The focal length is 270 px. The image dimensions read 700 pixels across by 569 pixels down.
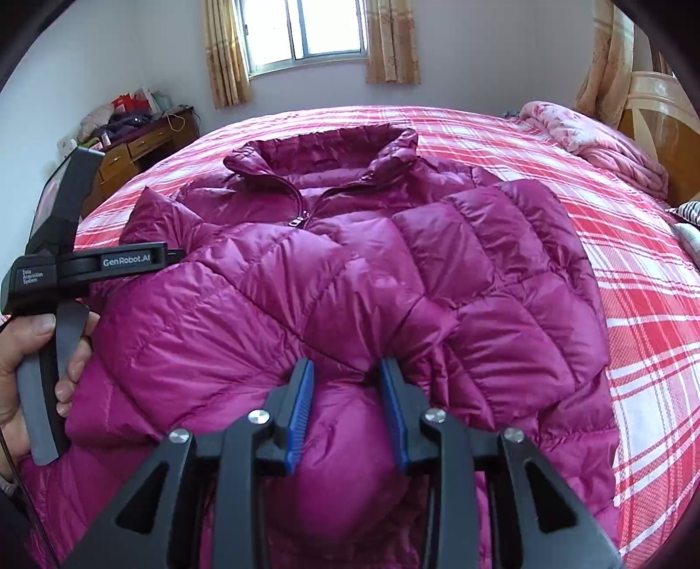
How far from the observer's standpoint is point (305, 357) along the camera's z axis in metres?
0.125

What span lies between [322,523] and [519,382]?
0.331 ft

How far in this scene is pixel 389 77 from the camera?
133.8 centimetres

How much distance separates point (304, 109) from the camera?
67.50 inches

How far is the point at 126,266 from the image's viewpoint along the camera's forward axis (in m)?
0.134

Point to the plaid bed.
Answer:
(648, 280)

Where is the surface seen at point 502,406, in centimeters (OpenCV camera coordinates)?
(7.1, 4.8, 9.6)

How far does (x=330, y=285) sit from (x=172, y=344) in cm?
8.8

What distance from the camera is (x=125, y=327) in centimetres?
12.2

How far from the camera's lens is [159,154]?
5.261ft

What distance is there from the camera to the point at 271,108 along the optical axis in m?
1.727

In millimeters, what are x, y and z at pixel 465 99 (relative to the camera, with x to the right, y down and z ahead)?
(909, -1453, 1391)

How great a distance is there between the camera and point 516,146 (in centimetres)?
45.1

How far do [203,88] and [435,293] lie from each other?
2.654m

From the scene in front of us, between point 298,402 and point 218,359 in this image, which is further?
point 218,359

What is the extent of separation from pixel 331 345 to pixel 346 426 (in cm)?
3.9

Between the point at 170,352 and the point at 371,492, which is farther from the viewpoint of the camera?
the point at 170,352

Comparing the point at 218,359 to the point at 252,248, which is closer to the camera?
the point at 218,359
